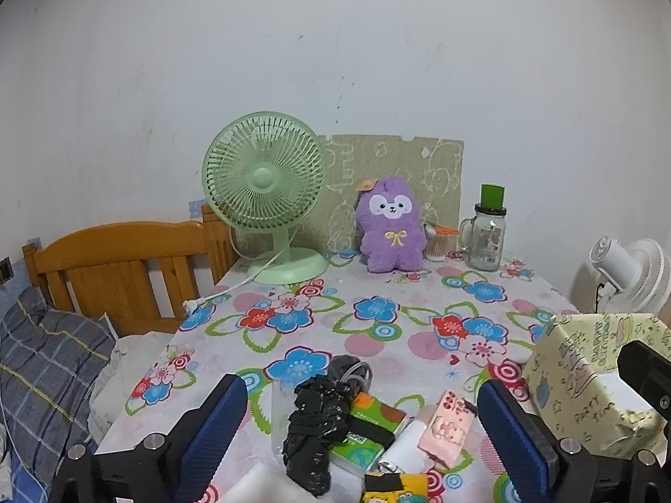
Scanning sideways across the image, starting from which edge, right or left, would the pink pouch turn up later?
left
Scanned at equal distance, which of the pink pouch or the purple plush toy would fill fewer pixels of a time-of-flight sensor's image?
the pink pouch
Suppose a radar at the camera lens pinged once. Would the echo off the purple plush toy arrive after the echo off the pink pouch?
yes
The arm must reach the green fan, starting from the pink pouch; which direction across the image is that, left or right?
left
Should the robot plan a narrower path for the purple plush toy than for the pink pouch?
no
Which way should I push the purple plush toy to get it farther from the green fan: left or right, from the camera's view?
right
